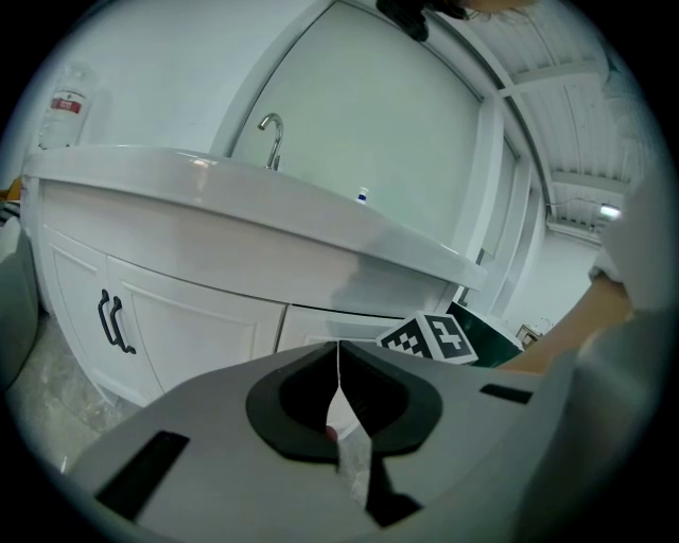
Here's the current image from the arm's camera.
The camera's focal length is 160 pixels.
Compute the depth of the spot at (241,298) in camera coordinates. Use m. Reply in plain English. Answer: The distance from the camera to the spot at (241,298) comes out to 0.186 metres.
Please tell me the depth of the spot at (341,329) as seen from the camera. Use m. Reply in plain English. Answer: The distance from the camera to the spot at (341,329) comes out to 0.240 metres.
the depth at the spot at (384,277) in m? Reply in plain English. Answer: From where the picture was taken, the spot at (384,277) is about 0.232 metres away.
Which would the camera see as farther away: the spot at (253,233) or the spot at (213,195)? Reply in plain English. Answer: Checking the spot at (253,233) against the spot at (213,195), the farther from the camera turns out to be the spot at (253,233).
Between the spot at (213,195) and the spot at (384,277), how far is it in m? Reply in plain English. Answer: The direct distance between the spot at (384,277) and the spot at (213,195) works out to 0.230 metres.
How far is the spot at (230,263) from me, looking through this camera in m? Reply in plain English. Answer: Looking through the camera, the spot at (230,263) is about 0.168 metres away.
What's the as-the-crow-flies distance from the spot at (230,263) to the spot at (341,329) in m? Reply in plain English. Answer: The actual distance between the spot at (230,263) and the spot at (341,329) is close to 0.181 metres.
